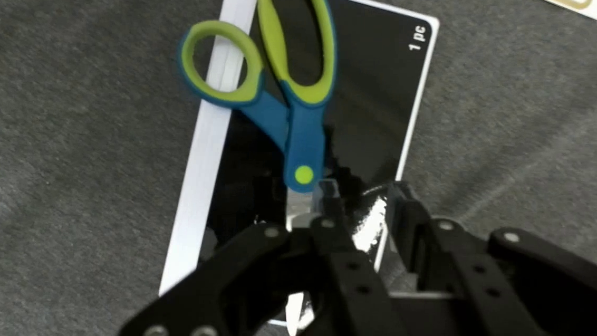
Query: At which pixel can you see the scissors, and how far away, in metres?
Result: [302, 143], 0.21 m
